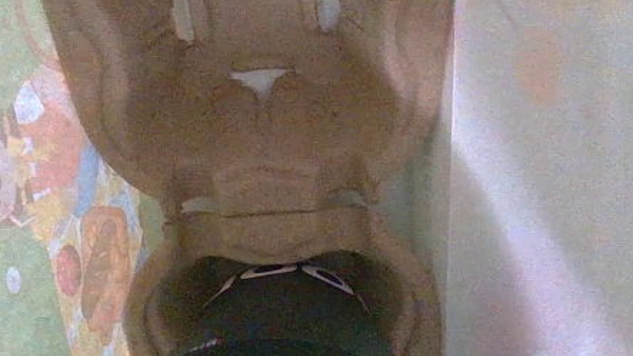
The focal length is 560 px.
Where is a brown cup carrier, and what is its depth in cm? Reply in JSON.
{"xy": [249, 12], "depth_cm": 19.5}
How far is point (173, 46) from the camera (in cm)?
19.0
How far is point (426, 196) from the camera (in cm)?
17.8
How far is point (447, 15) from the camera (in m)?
0.146
